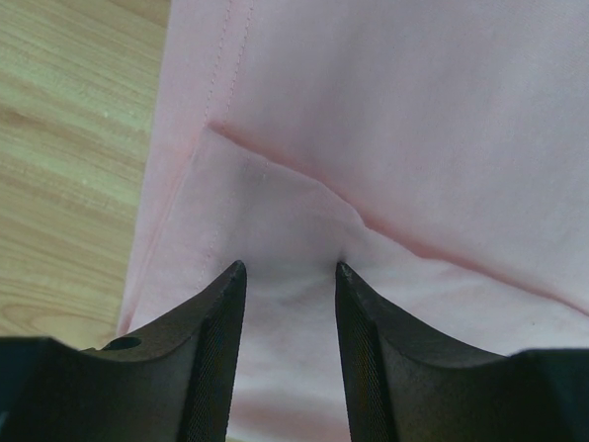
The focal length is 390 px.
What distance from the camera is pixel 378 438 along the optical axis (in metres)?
0.08

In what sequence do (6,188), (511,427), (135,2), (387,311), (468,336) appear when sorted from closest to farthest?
(511,427) < (387,311) < (135,2) < (6,188) < (468,336)

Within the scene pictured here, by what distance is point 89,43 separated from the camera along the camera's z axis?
128 millimetres

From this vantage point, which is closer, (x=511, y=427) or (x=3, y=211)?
(x=511, y=427)

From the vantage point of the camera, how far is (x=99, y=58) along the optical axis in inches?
5.09

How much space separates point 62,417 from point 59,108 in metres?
0.13

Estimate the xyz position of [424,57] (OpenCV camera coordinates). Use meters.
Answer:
(0.043, -0.055, 0.129)

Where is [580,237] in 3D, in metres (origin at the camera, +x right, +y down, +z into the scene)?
(0.112, 0.007, 0.150)

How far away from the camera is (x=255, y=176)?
143 mm

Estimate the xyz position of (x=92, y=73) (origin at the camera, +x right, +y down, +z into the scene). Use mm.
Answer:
(-69, -50, 131)

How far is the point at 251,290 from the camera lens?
158mm

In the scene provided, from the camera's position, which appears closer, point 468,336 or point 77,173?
point 77,173

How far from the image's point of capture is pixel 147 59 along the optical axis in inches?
5.09

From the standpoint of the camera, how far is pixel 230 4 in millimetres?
124

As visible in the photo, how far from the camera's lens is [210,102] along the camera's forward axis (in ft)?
0.44

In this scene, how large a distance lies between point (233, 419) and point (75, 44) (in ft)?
0.55

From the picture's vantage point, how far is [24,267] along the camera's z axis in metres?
0.16

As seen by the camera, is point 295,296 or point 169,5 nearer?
point 169,5

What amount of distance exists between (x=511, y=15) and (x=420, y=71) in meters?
0.03

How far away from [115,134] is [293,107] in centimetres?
6.5

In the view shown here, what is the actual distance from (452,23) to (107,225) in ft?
0.47

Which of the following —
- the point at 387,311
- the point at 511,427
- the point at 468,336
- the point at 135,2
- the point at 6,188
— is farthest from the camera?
the point at 468,336

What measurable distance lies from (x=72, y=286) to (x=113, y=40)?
99mm
